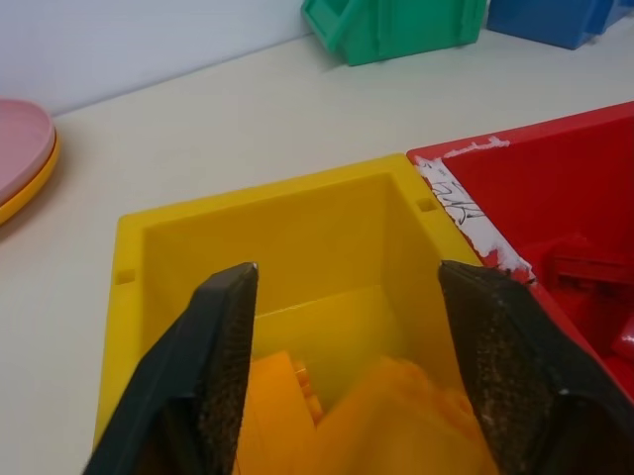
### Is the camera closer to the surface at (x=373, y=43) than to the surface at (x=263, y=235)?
nope

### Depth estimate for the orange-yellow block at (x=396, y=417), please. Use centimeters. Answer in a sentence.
From the lens, the orange-yellow block at (x=396, y=417) is about 12.7 centimetres away.

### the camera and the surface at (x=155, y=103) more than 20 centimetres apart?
yep

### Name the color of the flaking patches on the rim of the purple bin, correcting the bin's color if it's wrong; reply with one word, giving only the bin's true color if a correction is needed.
Red

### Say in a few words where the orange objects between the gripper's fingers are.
Inside the yellow bin

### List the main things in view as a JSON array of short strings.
["yellow bin", "red bin", "orange objects", "red object", "green container", "blue object", "pink round object", "yellow-orange round object", "black gripper fingers", "pale table"]

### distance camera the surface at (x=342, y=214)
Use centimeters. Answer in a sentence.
From the lens, the surface at (x=342, y=214) is about 17.0 centimetres away.

